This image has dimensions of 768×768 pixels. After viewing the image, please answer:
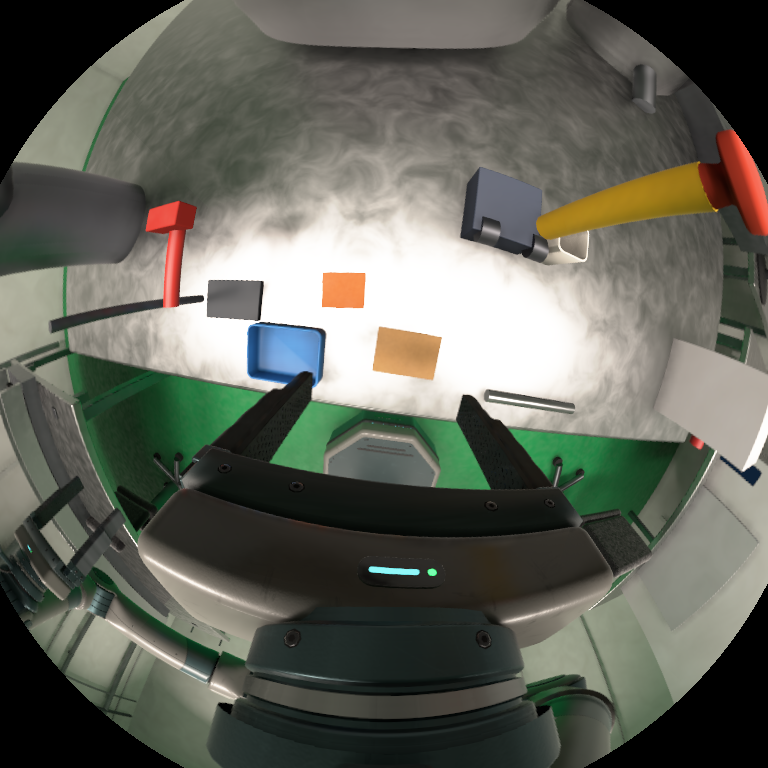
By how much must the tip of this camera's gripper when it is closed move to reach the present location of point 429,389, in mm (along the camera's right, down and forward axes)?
(65, -2, 173)

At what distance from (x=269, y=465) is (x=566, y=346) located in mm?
445

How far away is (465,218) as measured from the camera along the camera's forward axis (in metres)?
0.282

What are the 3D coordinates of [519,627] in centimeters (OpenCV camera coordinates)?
(3.1, 5.6, 3.5)

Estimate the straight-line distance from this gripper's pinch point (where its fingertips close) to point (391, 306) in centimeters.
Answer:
17.8

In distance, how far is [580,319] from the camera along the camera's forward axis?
0.336m

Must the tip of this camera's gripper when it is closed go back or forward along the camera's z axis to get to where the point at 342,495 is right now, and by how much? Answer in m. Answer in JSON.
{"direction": "back", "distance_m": 0.140}

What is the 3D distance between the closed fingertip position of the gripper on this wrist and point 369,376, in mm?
171

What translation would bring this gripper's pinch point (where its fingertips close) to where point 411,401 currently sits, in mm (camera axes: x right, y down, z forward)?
(39, 16, 180)

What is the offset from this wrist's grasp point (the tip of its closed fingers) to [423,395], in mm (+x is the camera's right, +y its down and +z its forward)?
(57, 7, 177)

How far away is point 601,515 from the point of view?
3.121ft

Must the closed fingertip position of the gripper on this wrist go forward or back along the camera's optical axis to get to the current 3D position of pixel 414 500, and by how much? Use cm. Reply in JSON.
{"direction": "back", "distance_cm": 13.8}

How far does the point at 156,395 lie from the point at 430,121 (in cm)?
205.0

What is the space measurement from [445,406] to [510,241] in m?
0.253

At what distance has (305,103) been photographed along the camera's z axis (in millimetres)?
227

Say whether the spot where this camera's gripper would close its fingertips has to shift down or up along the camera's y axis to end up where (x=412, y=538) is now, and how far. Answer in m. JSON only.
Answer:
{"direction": "down", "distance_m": 0.028}

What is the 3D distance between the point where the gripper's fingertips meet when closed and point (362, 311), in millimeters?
179

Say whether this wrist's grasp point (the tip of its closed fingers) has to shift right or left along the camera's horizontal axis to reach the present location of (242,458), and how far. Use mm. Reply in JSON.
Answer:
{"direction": "left", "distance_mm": 48}

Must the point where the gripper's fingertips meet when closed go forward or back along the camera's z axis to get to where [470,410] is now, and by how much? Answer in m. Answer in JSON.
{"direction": "back", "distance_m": 0.025}

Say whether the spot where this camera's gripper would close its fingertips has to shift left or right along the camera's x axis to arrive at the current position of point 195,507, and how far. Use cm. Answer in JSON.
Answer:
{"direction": "left", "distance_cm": 5.0}
